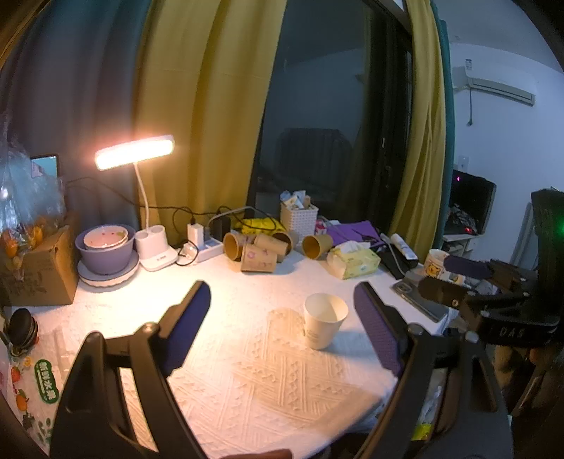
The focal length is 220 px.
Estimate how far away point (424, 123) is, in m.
0.877
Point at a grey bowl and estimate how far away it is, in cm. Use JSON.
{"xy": [110, 260], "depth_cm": 35.3}
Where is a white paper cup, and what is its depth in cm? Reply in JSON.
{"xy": [326, 311], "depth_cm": 34.7}
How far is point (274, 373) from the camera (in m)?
0.270
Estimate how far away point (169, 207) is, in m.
0.485
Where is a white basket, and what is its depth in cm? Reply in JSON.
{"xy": [300, 220], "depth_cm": 67.4}
